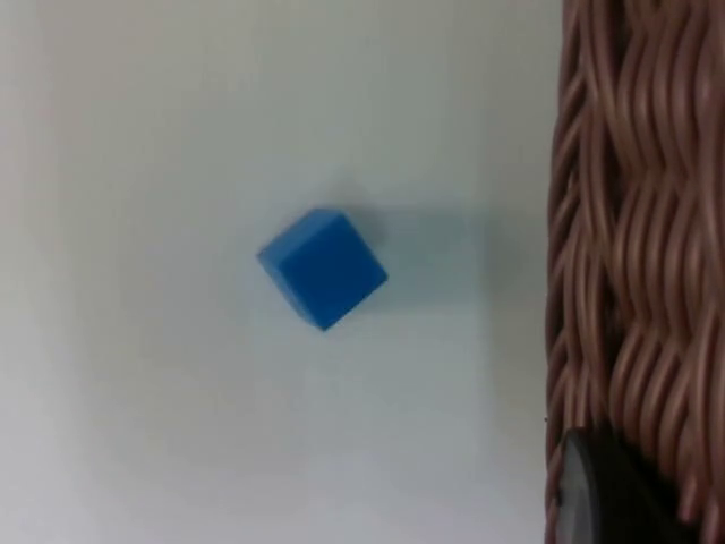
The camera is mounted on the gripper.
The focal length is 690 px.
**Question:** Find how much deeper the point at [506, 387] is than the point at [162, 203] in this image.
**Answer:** The front-to-back separation from the point at [162, 203] back to the point at [506, 387] is 60 mm.

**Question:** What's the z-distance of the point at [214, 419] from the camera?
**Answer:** The distance between the lens and the point at [214, 419] is 253 mm.

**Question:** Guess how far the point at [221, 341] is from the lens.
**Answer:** The camera sees the point at [221, 341] at a depth of 250 mm.

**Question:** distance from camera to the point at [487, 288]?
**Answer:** Along the camera's viewing axis, the point at [487, 288] is 288 mm out.

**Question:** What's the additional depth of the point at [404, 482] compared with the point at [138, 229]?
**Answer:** The distance from the camera to the point at [404, 482] exceeds that to the point at [138, 229] by 50 mm.

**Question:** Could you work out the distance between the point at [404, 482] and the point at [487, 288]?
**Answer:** distance from the point at [404, 482] to the point at [487, 288] is roughly 87 mm

